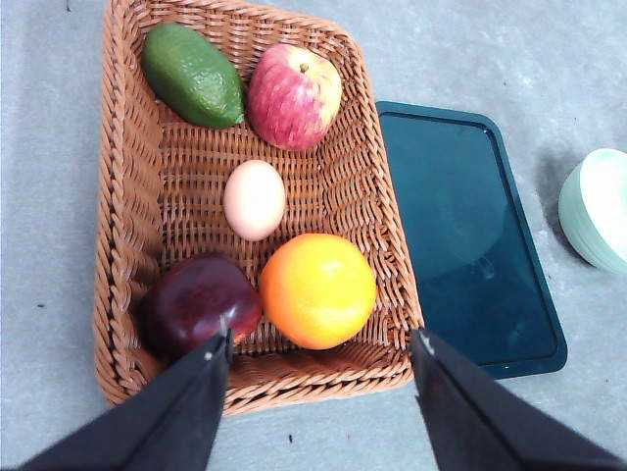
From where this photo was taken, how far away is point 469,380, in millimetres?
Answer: 95
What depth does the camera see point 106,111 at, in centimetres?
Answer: 27.6
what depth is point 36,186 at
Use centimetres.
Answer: 30.7
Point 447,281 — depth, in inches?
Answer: 15.7
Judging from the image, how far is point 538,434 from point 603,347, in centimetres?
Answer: 44.2
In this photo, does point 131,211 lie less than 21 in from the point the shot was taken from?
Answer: yes
